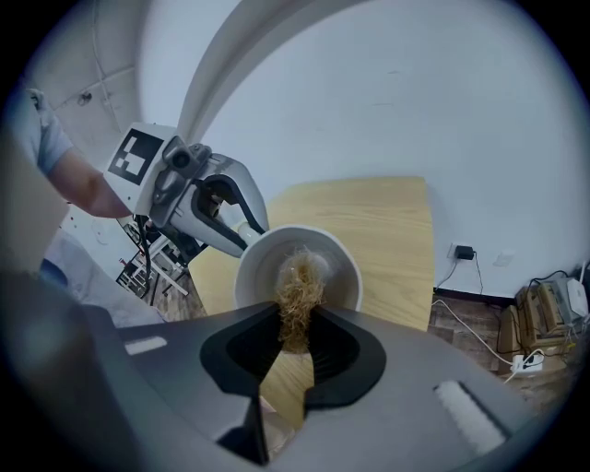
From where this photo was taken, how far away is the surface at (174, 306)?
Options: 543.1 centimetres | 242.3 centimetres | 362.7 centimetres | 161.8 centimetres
161.8 centimetres
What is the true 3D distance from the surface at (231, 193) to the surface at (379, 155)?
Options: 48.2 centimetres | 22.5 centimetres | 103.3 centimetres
48.2 centimetres
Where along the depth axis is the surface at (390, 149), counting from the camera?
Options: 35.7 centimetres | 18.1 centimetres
35.7 centimetres
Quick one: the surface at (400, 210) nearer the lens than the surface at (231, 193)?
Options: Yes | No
No
